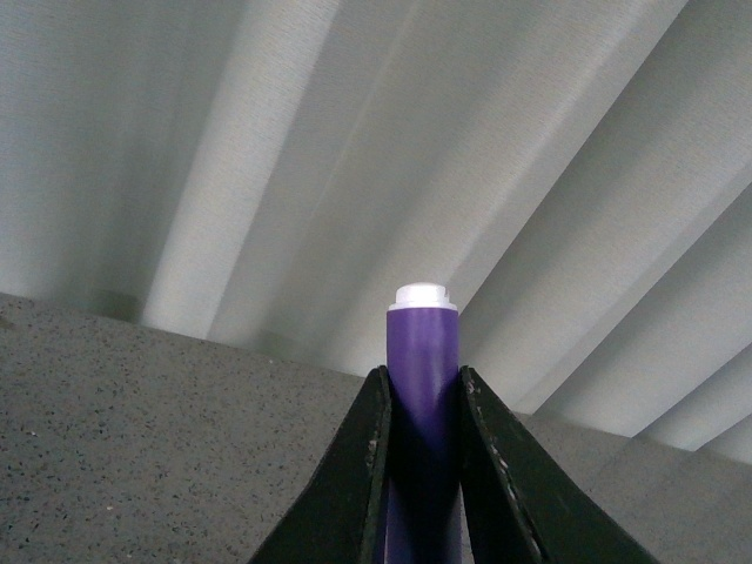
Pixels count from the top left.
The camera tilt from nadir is 66°.
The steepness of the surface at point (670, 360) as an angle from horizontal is 86°.
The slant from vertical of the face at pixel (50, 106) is 3°.
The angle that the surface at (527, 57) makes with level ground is 82°.
